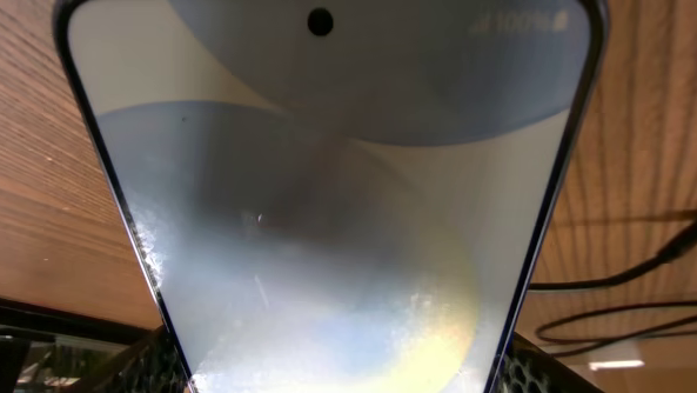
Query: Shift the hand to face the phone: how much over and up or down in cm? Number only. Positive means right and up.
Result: [-0.1, 5.7]
